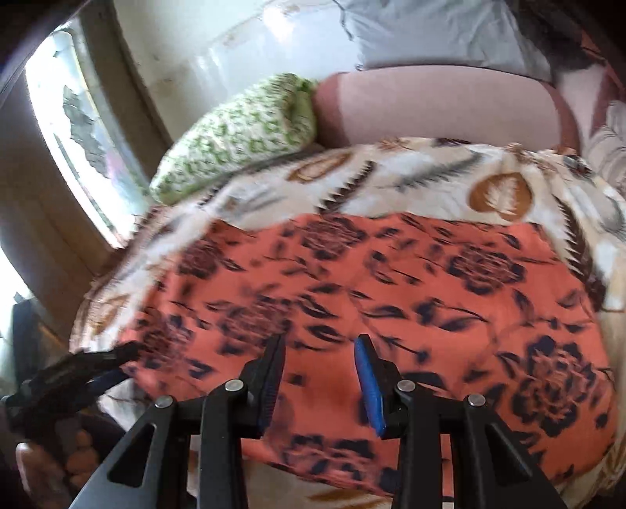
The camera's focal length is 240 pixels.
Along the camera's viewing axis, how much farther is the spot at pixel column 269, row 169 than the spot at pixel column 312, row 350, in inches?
I'd say 14.5 inches.

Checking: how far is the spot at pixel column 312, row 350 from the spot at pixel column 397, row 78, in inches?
I get 25.8 inches.

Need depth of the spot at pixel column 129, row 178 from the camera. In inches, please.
The depth is 31.3 inches.

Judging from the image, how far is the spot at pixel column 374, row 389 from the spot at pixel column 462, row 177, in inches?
15.4 inches or so.

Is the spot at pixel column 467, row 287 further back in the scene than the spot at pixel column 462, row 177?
No.

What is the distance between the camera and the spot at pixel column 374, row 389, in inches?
I'd say 2.9 inches.

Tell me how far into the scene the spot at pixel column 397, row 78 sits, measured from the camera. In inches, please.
About 17.2 inches.

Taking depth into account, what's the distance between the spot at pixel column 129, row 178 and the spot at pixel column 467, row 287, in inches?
I'd say 49.9 inches.

